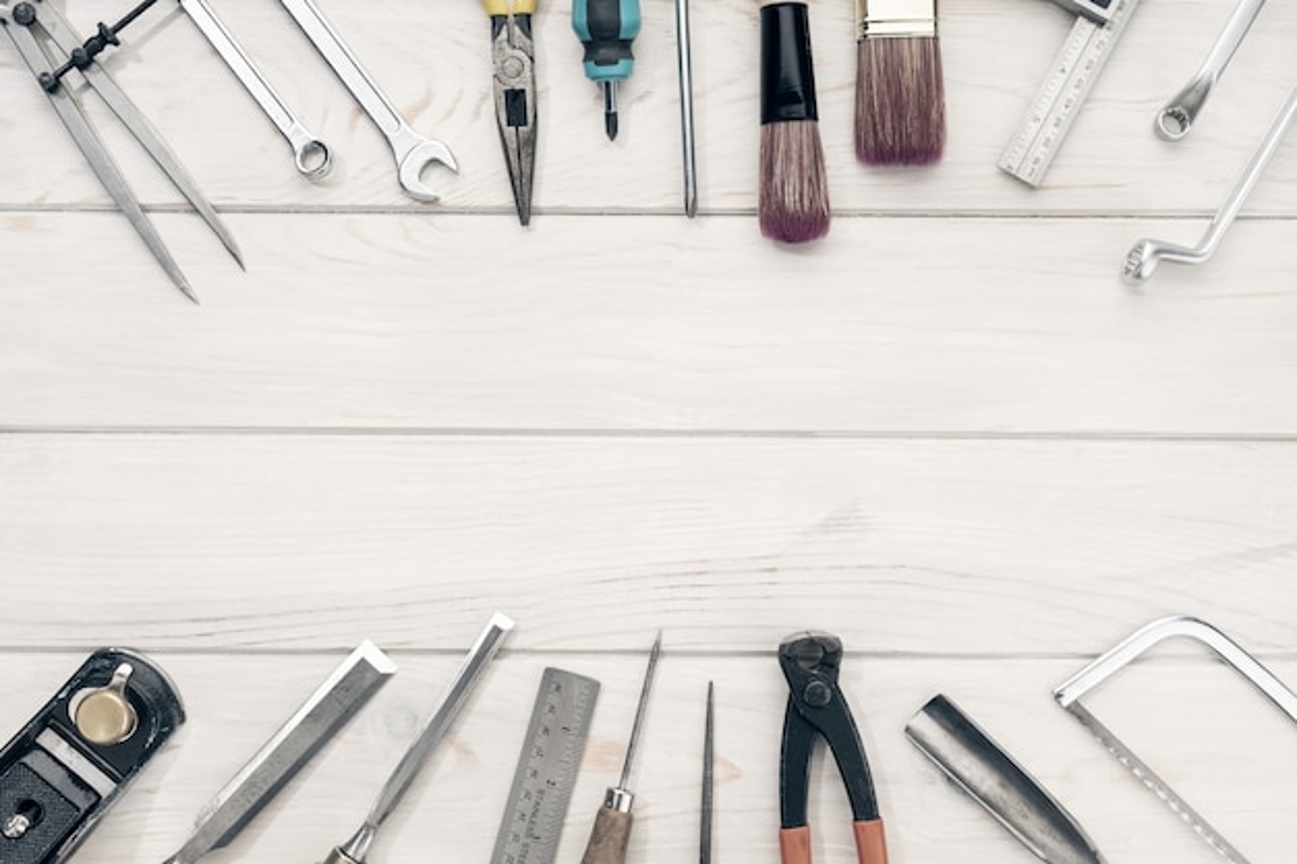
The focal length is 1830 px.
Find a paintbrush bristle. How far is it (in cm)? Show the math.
Pixel: (900, 102)
Edge pixels: (900, 38), (900, 164)
Size in pixels = 164 − 38 = 126 px
Actual size ≈ 6.1 cm
Depth = focal length × actual size / size in pixels = 1830 × 6.1 / 126 = 88.6 cm
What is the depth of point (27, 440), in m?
0.901
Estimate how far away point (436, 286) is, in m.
0.903
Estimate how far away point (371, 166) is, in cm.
90.6
